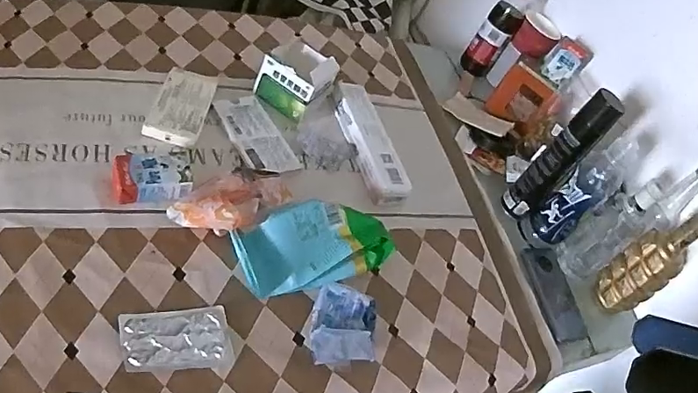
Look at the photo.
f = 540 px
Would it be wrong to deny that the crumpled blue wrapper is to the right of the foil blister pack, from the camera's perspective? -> yes
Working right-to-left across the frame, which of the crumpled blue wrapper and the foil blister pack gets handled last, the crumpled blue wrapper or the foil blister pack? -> the foil blister pack
